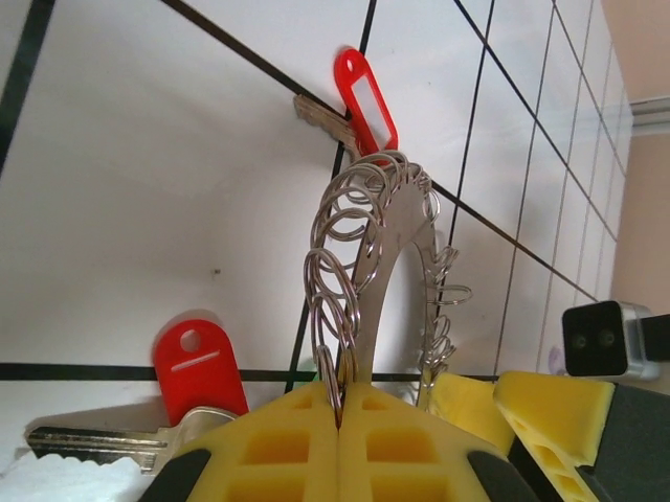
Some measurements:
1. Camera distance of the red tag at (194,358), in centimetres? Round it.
roughly 12 centimetres
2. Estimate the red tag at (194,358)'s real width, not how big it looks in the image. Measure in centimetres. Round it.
roughly 2 centimetres
